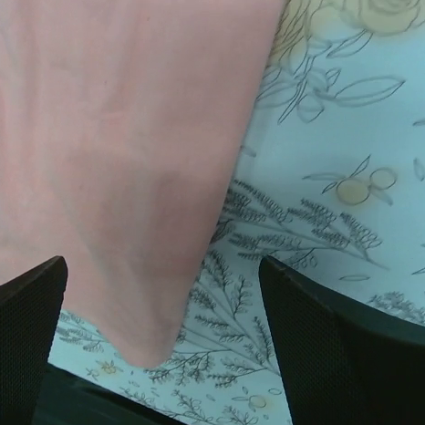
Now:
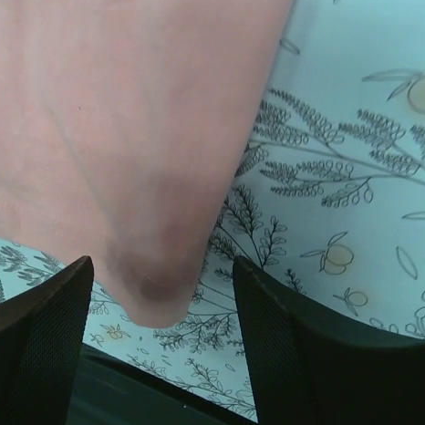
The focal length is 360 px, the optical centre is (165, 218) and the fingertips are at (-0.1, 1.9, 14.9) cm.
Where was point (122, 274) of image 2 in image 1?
[114, 316]
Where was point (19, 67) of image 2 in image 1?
[30, 153]
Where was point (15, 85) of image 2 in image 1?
[26, 167]
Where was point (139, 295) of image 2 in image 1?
[129, 334]
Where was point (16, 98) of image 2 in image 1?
[27, 178]
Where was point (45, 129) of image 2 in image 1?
[50, 203]
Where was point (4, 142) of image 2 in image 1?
[14, 211]
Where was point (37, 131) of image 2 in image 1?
[44, 204]
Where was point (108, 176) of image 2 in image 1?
[104, 242]
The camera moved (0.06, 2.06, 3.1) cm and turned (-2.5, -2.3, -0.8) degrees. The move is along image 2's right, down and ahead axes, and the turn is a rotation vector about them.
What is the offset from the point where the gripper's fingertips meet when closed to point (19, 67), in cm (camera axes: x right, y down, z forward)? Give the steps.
Same point in image 1: (30, 153)
Lens distortion: small
With the camera's turn undone = (30, 153) rotated by (2.5, 2.3, 0.8) degrees = (46, 136)
Shift in y = 136 - 67 = 69 px
Pixels from centre = 136 - 218 = -82 px
Depth = (focal length * move down - pixels from centre * move ahead) / shift = (360 * 2.06 - (-82) * 3.1) / 69 = (741.6 - (-254.2)) / 69 = 995.8 / 69 = 14.4 cm
Right of the camera = (x - centre x) * depth / focal length = (19 - 165) * 14.4 / 360 = -5.8 cm
Down from the camera = (y - centre y) * depth / focal length = (67 - 218) * 14.4 / 360 = -6.0 cm
Offset = (right, down, depth) - fingertips = (-5.8, -6.0, 14.4) - (-0.1, 1.9, 14.9) = (-5.7, -7.9, -0.5) cm
Between the fingers? no
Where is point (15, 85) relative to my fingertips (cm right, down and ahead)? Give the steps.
Same point in image 1: (26, 167)
Lens distortion: small
With the camera's turn undone = (26, 167) rotated by (2.5, 2.3, 0.8) degrees = (42, 150)
Shift in y = 150 - 85 = 65 px
Pixels from centre = 150 - 218 = -68 px
Depth = (focal length * move down - pixels from centre * move ahead) / shift = (360 * 2.06 - (-68) * 3.1) / 65 = (741.6 - (-210.8)) / 65 = 952.4 / 65 = 14.7 cm
Right of the camera = (x - centre x) * depth / focal length = (15 - 165) * 14.7 / 360 = -6.1 cm
Down from the camera = (y - centre y) * depth / focal length = (85 - 218) * 14.7 / 360 = -5.4 cm
Offset = (right, down, depth) - fingertips = (-6.1, -5.4, 14.7) - (-0.1, 1.9, 14.9) = (-6.0, -7.3, -0.2) cm
Between the fingers? no
